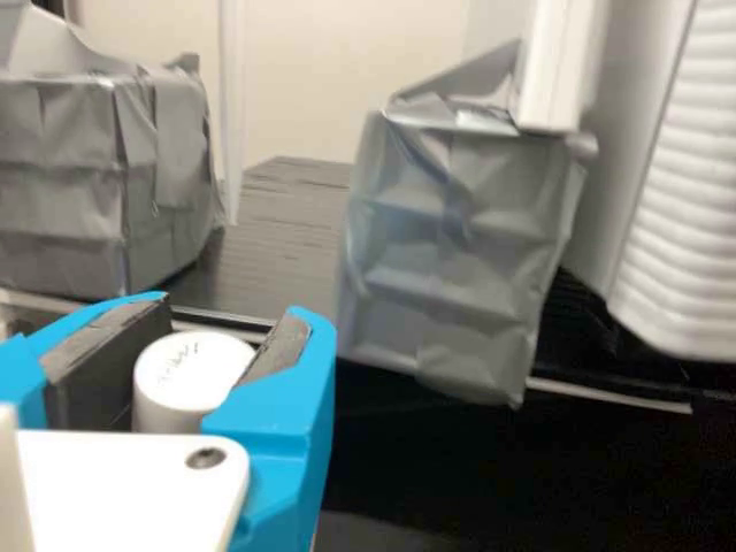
Question: Estimate how far from the lens pixel (553, 43) is.
Answer: Somewhere near 16.7 centimetres.

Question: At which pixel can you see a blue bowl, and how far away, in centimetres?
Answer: No blue bowl in view, so I can't say.

Question: Is a grey taped block in the frame?
Answer: yep

